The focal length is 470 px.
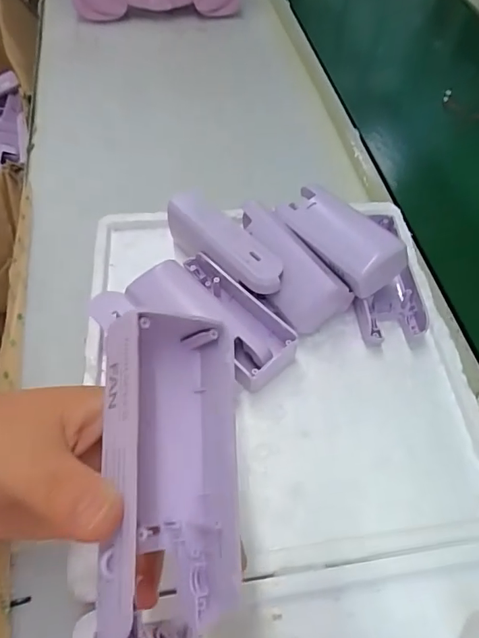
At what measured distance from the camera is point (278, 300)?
324mm

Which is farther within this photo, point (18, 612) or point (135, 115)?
point (135, 115)

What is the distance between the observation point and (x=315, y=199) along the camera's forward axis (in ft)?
1.159

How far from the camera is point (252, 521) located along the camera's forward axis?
10.36 inches

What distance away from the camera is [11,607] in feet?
0.837

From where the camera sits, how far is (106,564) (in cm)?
14.9

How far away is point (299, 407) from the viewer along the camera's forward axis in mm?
307

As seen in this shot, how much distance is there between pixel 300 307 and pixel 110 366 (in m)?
0.178

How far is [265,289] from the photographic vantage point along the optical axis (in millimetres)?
315

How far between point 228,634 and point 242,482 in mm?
76

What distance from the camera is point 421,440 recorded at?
0.291 metres

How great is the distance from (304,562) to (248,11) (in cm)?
65.9

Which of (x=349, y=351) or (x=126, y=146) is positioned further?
(x=126, y=146)

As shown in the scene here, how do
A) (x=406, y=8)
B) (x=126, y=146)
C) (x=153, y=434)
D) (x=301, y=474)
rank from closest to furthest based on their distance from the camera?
(x=153, y=434), (x=301, y=474), (x=126, y=146), (x=406, y=8)

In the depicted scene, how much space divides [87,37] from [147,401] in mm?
588

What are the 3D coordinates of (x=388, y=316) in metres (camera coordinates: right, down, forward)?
(0.113, -0.002, 0.346)

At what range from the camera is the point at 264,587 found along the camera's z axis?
0.239 metres

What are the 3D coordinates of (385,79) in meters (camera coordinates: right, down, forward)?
(0.549, -0.889, 1.714)

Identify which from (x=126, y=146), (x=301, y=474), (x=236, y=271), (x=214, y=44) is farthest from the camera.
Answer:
(x=214, y=44)

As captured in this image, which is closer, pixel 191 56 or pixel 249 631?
pixel 249 631

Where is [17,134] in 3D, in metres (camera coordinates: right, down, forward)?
(-0.348, -0.292, 0.779)

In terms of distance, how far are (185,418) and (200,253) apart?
0.549ft

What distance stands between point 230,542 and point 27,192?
0.374 meters
